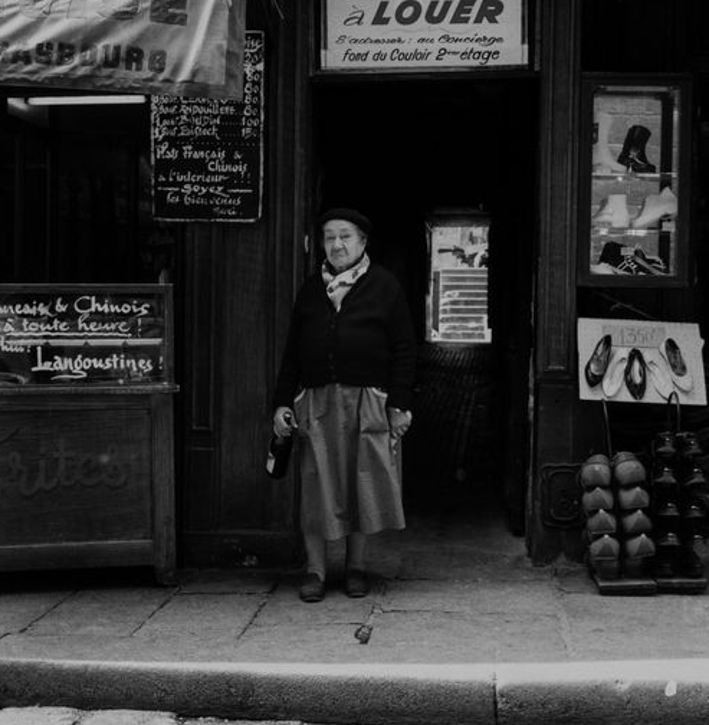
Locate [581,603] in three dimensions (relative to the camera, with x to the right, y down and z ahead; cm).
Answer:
(113, 119, 589)

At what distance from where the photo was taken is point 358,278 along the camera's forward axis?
20.0 feet

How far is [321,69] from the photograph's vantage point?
6453 millimetres

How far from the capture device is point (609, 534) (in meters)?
6.01

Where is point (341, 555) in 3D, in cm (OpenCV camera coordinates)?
(-8, 117, 714)

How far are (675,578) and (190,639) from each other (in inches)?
98.7

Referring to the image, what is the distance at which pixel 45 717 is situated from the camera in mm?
4796

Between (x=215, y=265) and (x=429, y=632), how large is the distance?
235 cm

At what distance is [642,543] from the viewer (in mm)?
5951

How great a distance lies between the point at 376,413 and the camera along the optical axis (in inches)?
236

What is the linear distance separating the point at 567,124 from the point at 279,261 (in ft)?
5.65

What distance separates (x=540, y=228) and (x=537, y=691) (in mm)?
2704

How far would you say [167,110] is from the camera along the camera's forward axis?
21.4ft

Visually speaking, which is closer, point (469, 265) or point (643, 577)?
point (643, 577)

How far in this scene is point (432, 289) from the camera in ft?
34.2

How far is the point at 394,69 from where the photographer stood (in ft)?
20.9

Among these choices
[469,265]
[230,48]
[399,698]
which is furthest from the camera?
[469,265]

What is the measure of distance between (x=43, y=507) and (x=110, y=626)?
844 millimetres

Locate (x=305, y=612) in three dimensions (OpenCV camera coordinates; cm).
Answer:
(-24, 122, 580)

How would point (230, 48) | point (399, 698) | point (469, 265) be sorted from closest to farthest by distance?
point (399, 698) → point (230, 48) → point (469, 265)

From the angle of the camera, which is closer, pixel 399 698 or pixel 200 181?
pixel 399 698

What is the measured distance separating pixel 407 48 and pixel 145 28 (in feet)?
4.96
